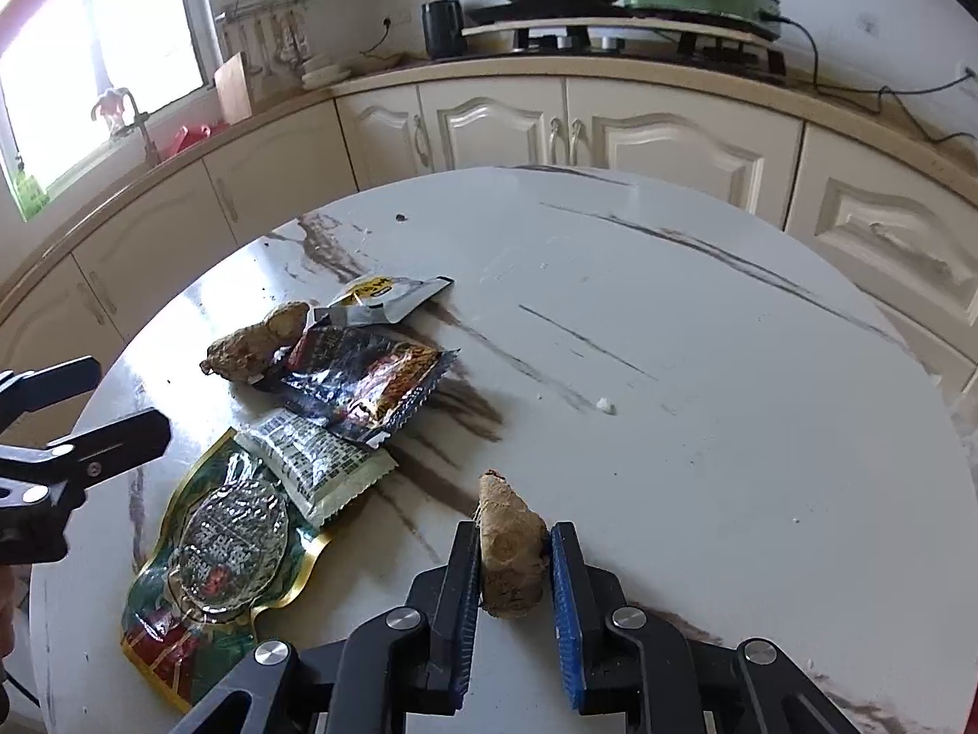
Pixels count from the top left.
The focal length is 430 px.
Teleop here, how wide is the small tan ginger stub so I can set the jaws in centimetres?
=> 1.7 cm
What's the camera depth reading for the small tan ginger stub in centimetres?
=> 10.0 cm
